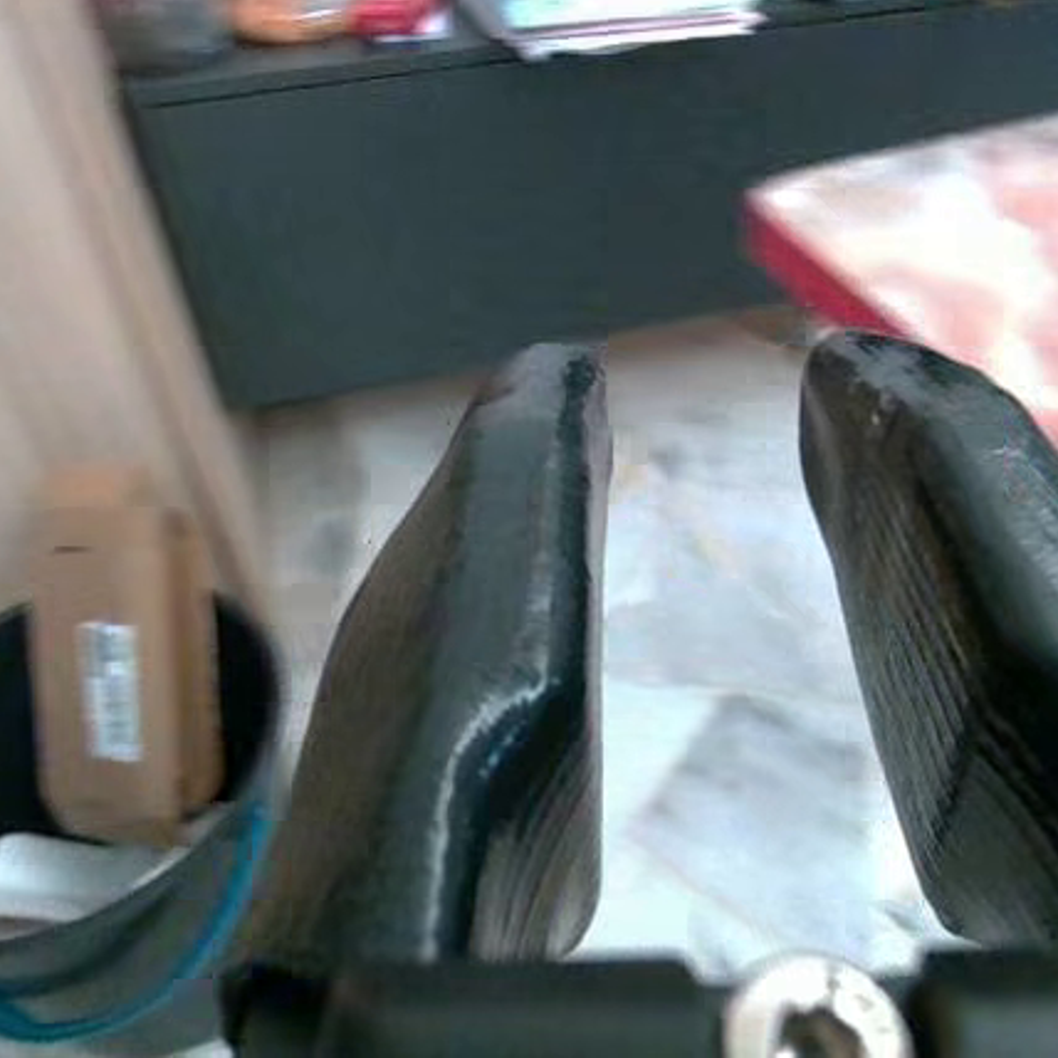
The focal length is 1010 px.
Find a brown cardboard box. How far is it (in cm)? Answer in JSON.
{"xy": [122, 631], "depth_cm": 70.6}
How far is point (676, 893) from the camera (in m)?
0.871
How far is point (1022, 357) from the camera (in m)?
0.246
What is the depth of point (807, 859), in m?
0.894
